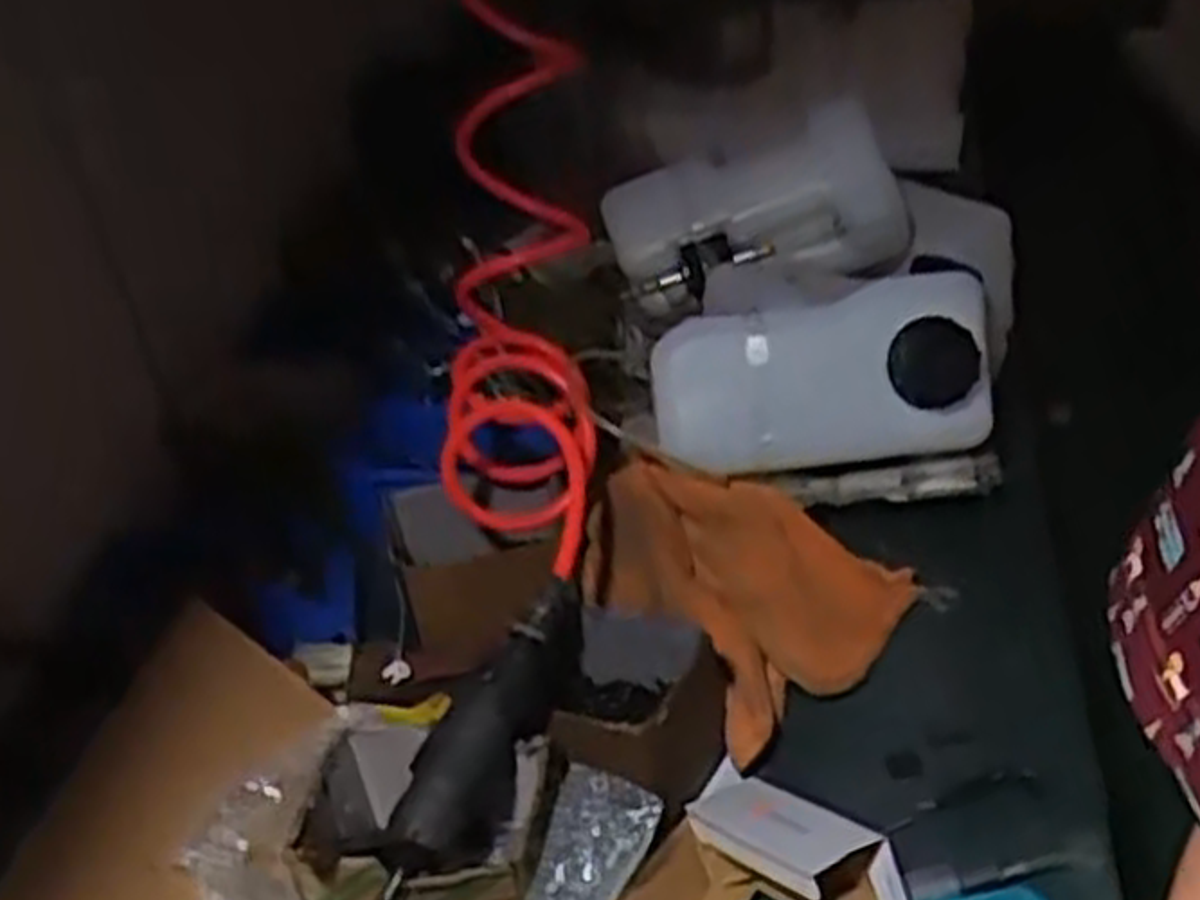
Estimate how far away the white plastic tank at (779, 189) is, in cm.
125.8
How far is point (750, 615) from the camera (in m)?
0.969
